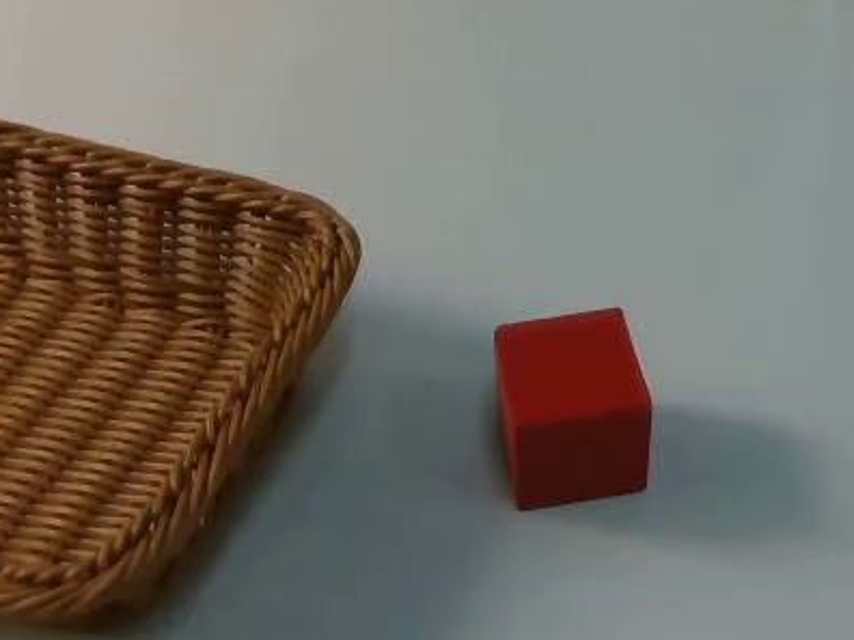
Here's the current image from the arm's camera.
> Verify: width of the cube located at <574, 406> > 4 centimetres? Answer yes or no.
Yes
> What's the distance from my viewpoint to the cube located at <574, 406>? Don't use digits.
Forty-six centimetres
